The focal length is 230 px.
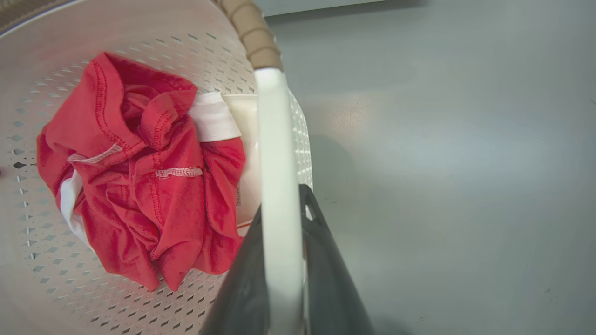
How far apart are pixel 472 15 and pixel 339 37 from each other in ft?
0.38

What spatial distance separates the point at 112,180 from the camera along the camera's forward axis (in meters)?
0.19

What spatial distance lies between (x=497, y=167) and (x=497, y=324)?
150 mm

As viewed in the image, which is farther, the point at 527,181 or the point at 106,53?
the point at 527,181

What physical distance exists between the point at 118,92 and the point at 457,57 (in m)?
0.27

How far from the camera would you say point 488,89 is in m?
0.19

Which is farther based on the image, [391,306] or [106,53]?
[391,306]

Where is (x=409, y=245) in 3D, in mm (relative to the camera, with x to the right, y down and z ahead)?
(109, 77, 220)

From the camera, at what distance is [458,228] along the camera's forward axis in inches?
8.17

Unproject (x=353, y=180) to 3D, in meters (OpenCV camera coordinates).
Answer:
(0.057, 0.014, 0.229)

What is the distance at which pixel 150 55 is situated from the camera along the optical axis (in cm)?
15.6

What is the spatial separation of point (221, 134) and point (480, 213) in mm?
242

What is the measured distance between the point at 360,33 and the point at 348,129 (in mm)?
92

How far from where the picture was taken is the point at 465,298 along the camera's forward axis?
0.690 feet

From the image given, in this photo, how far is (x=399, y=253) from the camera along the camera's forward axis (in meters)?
0.22

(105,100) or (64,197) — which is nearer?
(105,100)

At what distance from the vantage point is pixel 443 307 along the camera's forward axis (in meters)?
0.22

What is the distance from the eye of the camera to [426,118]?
208 mm

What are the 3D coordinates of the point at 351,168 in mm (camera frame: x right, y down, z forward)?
(55, 2, 228)

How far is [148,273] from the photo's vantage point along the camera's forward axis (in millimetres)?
201

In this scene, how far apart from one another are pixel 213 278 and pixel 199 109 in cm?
15.9
